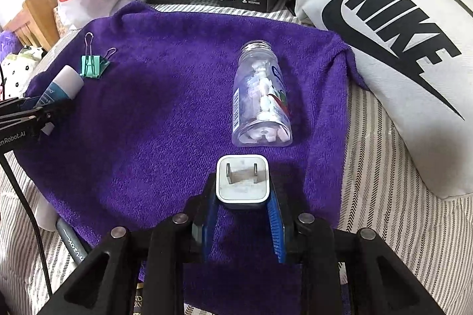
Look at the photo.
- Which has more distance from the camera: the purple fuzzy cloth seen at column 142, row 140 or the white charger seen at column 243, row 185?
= purple fuzzy cloth
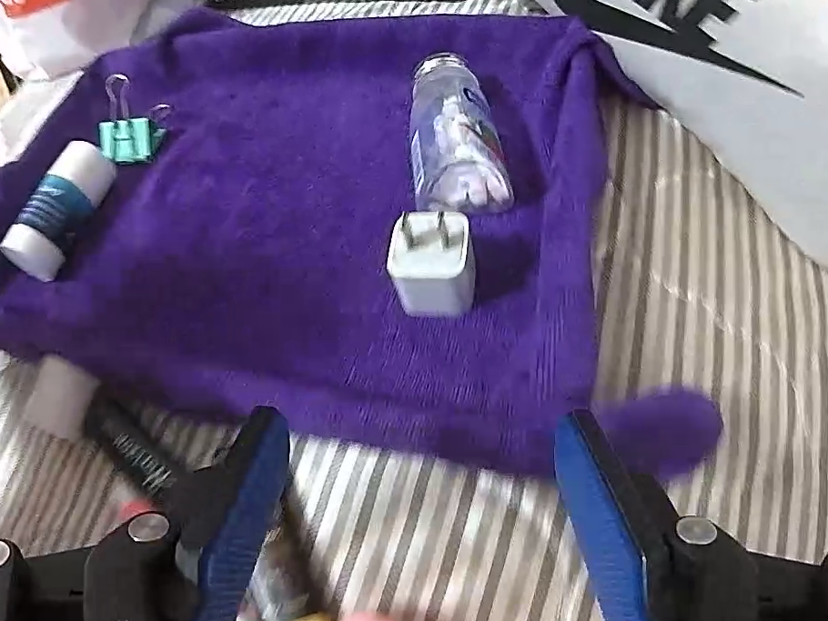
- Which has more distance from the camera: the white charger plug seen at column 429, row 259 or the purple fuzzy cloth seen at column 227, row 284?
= purple fuzzy cloth
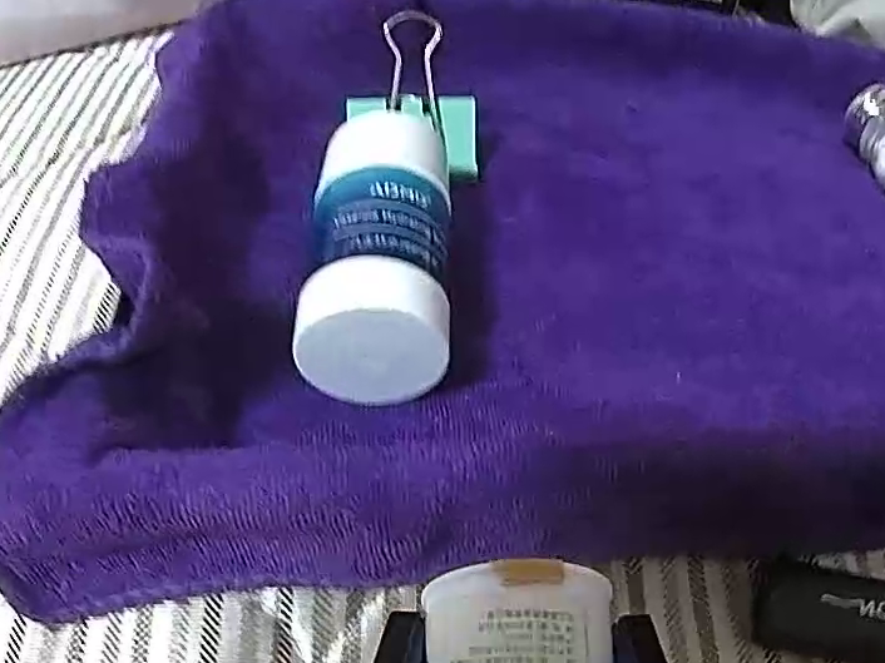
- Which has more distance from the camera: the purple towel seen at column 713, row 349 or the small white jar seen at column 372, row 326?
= purple towel
